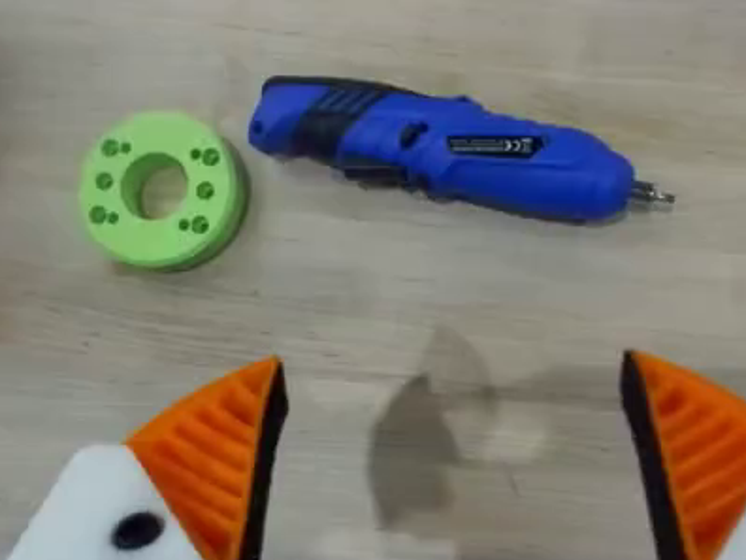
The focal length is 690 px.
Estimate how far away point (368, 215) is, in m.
0.388
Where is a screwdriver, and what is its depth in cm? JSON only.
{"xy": [400, 138], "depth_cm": 35.2}
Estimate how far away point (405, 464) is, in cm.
37.1
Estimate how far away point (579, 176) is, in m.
0.340
